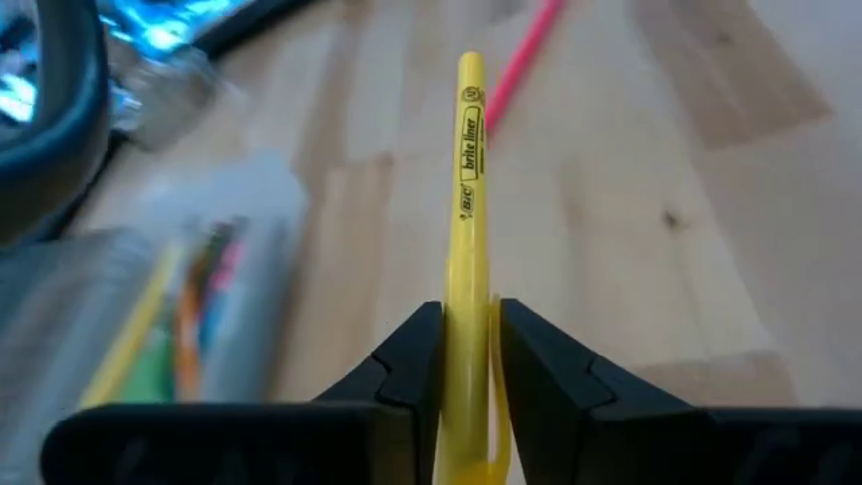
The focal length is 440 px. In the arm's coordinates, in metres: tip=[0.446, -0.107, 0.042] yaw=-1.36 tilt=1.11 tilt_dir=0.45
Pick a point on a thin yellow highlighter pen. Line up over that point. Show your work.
Thin yellow highlighter pen: at (465, 310)
Where the gripper would land: (474, 322)
Gap right in the picture: about -0.001 m
Gap up in the picture: about 0.001 m
Picture right, in the arm's axes = (cos(yaw), sin(yaw)) = (cos(-1.36), sin(-1.36)) = (0.209, -0.978)
Picture up, in the arm's axes = (-sin(yaw), cos(yaw)) = (0.978, 0.209)
Move = gap right * picture right + gap up * picture up = -0.001 * (0.209, -0.978) + 0.001 * (0.978, 0.209) = (0.001, 0.001) m
Goal = tip + move = (0.446, -0.107) + (0.001, 0.001) = (0.447, -0.106) m
Distance to move = sqrt(0.001^2 + 0.001^2) = 0.001 m
Already lined up (within 0.02 m)? 0.001 < 0.02, so yes
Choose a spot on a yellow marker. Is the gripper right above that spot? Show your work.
Yellow marker: at (112, 372)
Where the gripper would land: (474, 322)
Gap right in the picture: about -0.211 m
Gap up in the picture: about 0.038 m (measured parallel to the ground, though from here the point appears below the landing spot)
Picture right, in the arm's axes = (cos(yaw), sin(yaw)) = (cos(-1.36), sin(-1.36)) = (0.209, -0.978)
Picture up, in the arm's axes = (-sin(yaw), cos(yaw)) = (0.978, 0.209)
Move = gap right * picture right + gap up * picture up = -0.211 * (0.209, -0.978) + 0.038 * (0.978, 0.209) = (-0.007, 0.214) m
Goal = tip + move = (0.446, -0.107) + (-0.007, 0.214) = (0.439, 0.107) m
Distance to move = sqrt((-0.007)^2 + 0.214^2) = 0.214 m
Lined up (within 0.02 m)? 0.214 >= 0.02, so no
